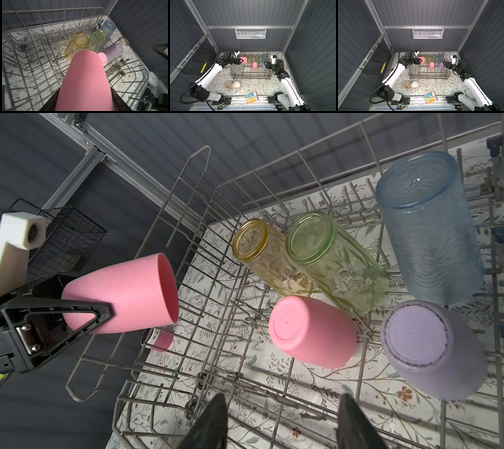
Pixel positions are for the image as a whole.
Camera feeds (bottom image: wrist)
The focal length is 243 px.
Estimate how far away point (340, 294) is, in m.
0.293
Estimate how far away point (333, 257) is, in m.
0.251
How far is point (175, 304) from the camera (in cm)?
30.7
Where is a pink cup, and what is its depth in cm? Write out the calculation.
Location: (128, 289)
Opposite edges: (112, 265), (129, 331)
Span in the image = √((129 − 112)² + (331 − 265)²) = 68 px
Actual span ≈ 7.3 cm
Depth = focal length × actual span / span in the image = 243 × 7.3 / 68 = 26.1 cm
